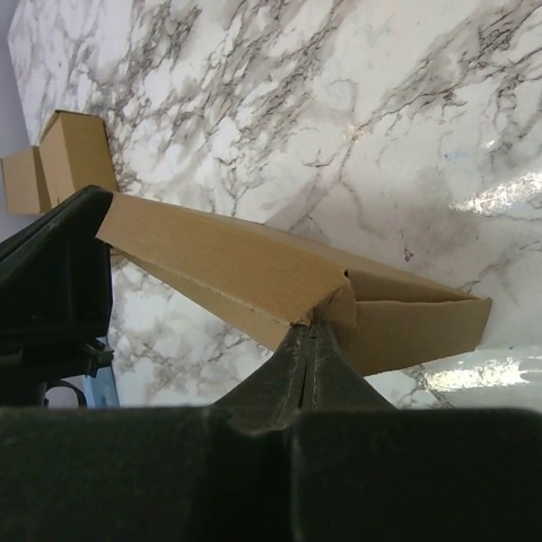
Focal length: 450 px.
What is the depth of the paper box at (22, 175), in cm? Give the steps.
Real size ≈ 9.3 cm
Edges: (17, 152), (30, 213)
Apparent size = √((30 - 17)² + (213 - 152)²) = 62 px
Depth = focal length · real size / apparent size = 450 · 9.3 / 62 = 67.5 cm
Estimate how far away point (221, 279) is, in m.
0.17
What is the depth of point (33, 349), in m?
0.24
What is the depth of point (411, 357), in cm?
19.8
